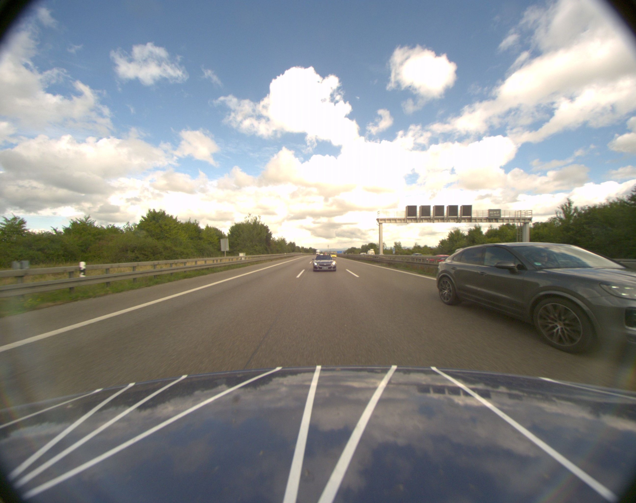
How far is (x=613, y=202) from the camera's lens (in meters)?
27.1

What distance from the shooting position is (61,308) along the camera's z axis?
7082 millimetres

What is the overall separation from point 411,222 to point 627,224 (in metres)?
21.4

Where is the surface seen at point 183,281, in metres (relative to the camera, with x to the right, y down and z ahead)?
(-8.05, 1.61, 13.26)

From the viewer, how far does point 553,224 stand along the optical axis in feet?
114

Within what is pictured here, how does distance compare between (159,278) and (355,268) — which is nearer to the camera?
(159,278)

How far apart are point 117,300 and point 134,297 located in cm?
51

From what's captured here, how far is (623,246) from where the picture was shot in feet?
82.5

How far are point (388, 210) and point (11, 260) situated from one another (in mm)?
40241

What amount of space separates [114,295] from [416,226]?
31.5 metres

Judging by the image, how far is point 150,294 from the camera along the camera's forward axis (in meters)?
9.30

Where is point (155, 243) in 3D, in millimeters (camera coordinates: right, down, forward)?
(-17290, -1165, 23583)

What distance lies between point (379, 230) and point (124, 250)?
97.8 ft

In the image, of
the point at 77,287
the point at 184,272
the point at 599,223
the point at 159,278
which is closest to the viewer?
the point at 77,287

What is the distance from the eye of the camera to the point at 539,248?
1480 inches

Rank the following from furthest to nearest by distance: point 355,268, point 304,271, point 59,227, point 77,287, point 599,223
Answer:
point 59,227 > point 599,223 > point 355,268 > point 304,271 > point 77,287

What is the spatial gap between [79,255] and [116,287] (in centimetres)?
2625

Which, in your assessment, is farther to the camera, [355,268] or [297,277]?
[355,268]

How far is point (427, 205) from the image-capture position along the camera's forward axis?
30527mm

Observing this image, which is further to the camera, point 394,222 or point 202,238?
point 202,238

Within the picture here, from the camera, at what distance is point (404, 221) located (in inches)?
1227

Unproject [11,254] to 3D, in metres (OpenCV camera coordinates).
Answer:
(-29.59, 0.05, 21.44)

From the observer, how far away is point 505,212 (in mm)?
30666
